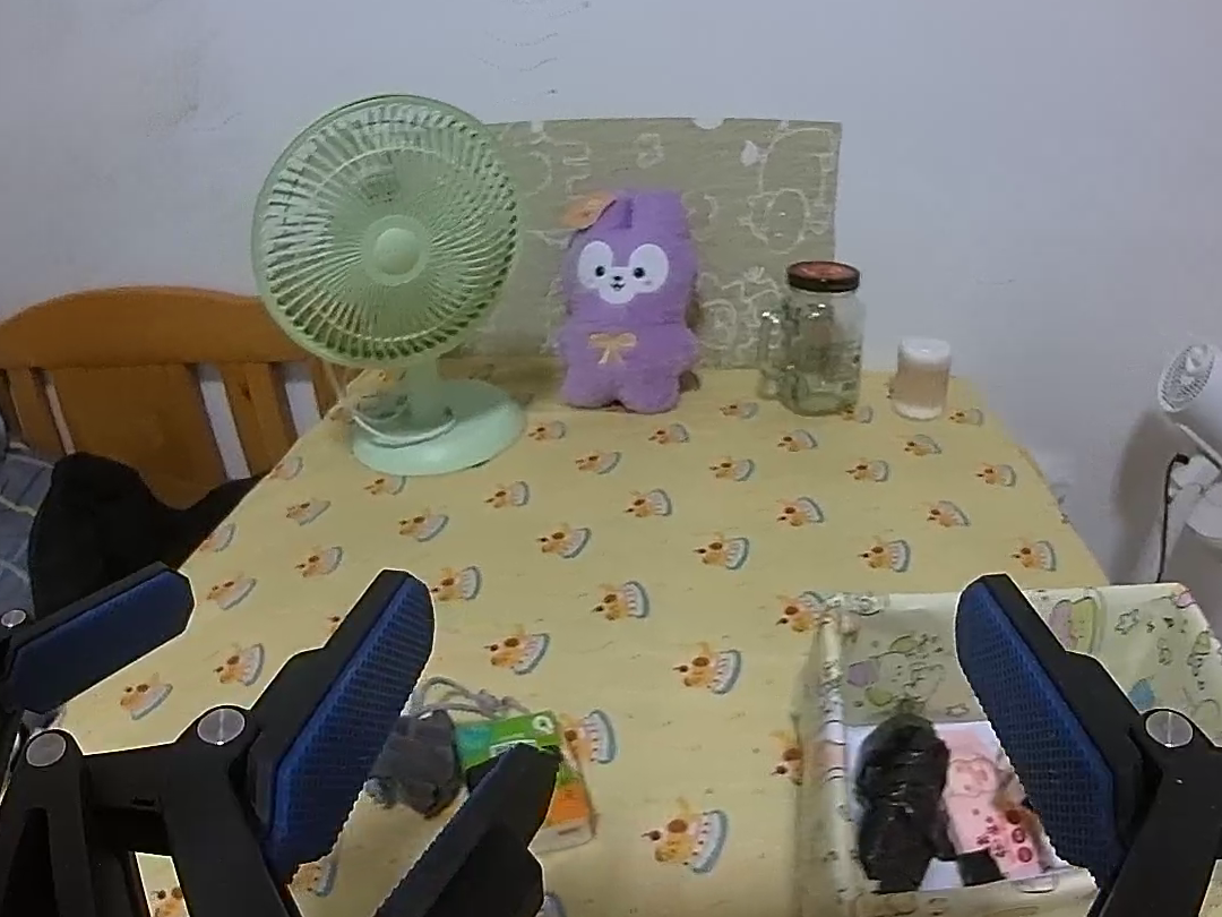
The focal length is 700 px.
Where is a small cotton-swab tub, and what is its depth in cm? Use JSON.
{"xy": [922, 375], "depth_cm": 66.2}
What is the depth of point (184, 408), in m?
0.81
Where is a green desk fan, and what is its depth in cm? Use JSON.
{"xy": [394, 292], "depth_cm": 47.7}
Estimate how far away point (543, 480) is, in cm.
57.4
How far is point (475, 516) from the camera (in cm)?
52.6
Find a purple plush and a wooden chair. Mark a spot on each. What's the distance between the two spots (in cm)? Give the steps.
Purple plush: at (622, 305), depth ≈ 66.3 cm
Wooden chair: at (134, 371), depth ≈ 79.1 cm
Offset across the image ≈ 76.2 cm
Depth offset = 79.1 - 66.3 = 12.8 cm
Distance = √(offset across the image² + depth offset²) = √(76.2² + 12.8²) = 77.3 cm
